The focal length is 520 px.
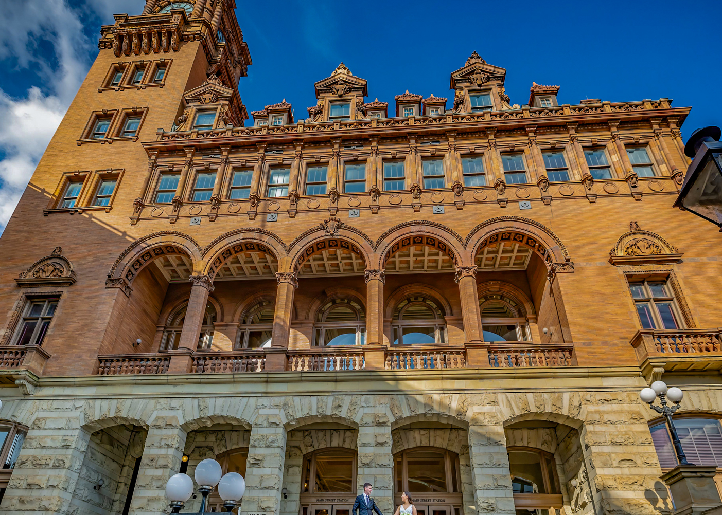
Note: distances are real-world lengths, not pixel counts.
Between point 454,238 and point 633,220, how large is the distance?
6537 mm

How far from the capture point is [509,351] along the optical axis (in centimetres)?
1687

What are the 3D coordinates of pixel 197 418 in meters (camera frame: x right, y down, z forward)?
(-5.04, 4.98, 16.19)

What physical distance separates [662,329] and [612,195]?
19.2 ft

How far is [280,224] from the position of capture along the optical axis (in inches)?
813

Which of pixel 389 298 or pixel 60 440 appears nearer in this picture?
pixel 60 440

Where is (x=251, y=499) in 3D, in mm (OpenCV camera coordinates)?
(-3061, 6826, 14660)

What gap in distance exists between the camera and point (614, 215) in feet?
62.6

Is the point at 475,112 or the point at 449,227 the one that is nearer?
the point at 449,227

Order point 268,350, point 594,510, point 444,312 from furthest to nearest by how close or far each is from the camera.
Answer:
point 444,312
point 268,350
point 594,510

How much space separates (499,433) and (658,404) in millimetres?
4575

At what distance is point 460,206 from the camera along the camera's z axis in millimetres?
20113

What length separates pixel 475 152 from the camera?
72.0 feet

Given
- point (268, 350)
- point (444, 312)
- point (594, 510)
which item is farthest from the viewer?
point (444, 312)

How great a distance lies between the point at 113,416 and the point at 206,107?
15581 millimetres

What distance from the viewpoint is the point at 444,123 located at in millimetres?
22507

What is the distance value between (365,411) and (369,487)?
369 centimetres

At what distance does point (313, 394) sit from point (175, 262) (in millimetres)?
9611

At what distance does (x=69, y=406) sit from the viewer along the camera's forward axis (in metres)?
16.8

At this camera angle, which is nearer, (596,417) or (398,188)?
(596,417)

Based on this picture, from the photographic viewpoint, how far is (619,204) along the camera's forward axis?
19.4 metres

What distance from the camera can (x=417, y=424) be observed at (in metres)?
17.4

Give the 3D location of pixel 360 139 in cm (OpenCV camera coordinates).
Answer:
(-1, -511, 2281)
